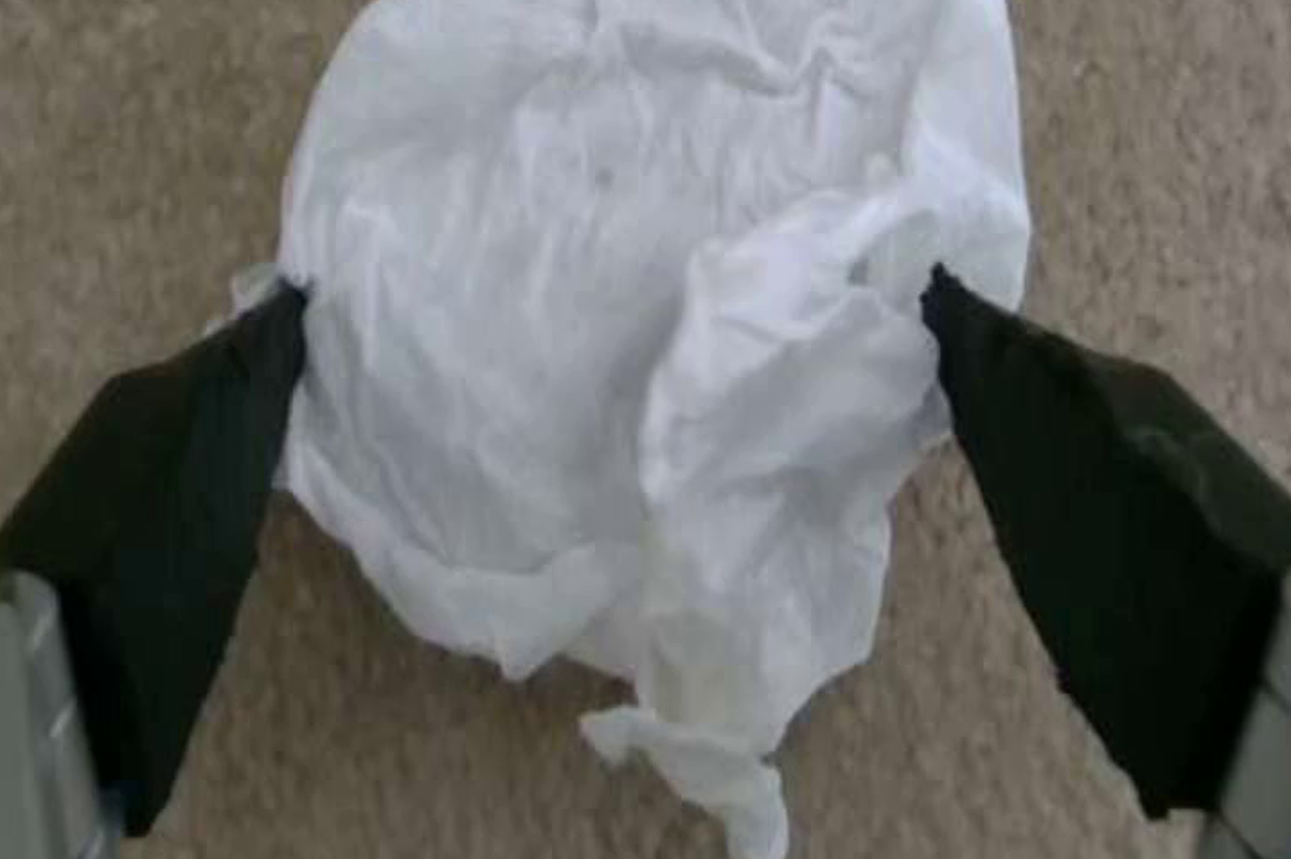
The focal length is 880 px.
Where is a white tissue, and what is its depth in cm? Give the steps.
Pixel: (633, 178)
Endpoints: (311, 111), (934, 372)
Apparent size = √((934 - 311)² + (372 - 111)²) = 675 px
Actual size ≈ 9.5 cm
Depth = focal length × actual size / apparent size = 880 × 9.5 / 675 = 12.4 cm
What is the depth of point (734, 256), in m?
0.128
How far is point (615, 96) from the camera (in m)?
0.138
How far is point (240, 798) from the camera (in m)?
0.119
